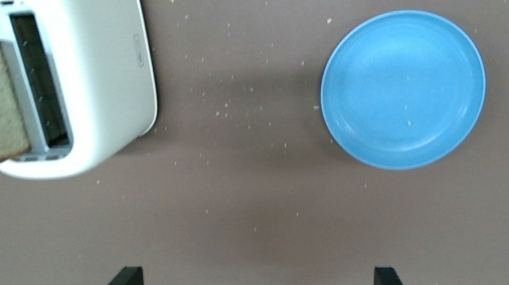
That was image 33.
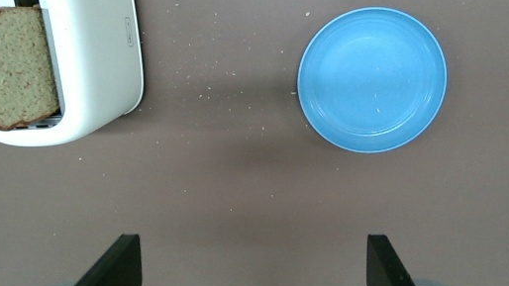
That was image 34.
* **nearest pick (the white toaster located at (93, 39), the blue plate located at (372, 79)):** The white toaster.
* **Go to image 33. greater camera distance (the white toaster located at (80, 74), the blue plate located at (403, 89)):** The blue plate.
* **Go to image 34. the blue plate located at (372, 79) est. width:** 20 cm.
